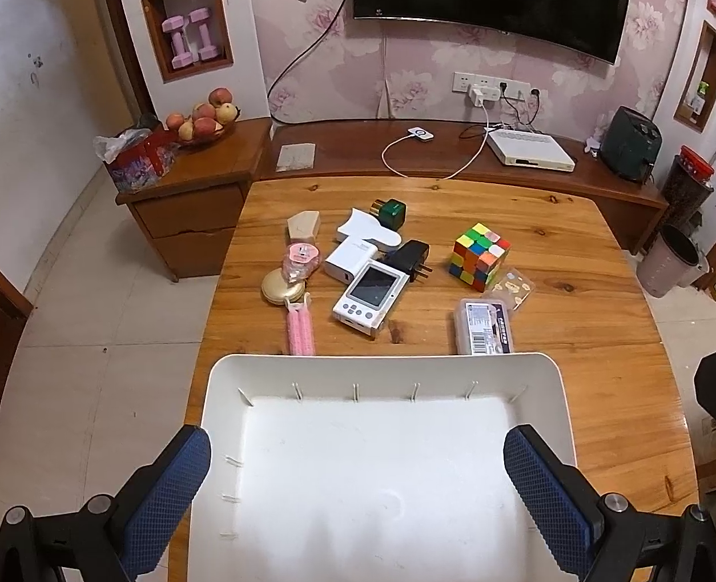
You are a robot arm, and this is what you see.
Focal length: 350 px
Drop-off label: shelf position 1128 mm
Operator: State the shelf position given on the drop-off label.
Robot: 1128 mm
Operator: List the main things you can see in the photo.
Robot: Wooden table, white tray, puzzle cube, handheld device, plug adapters, fruit, dumbbells, TV, cables
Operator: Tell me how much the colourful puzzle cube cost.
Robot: Can't tell; no price is visible.
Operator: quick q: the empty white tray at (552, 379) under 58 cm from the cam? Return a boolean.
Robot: true
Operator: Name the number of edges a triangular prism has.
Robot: Nine
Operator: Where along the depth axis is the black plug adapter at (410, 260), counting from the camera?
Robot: About 43.3 cm.
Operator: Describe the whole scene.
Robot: A wooden table in a tiled room holds an assortment of small items, with an empty white tray at the near edge between two gripper jaws. Behind it, a low wooden unit with fruit, a white box-shaped device and cables stands against a floral wall. A dark screen hangs above, and a pair of pink dumbbells sits in a wall niche.
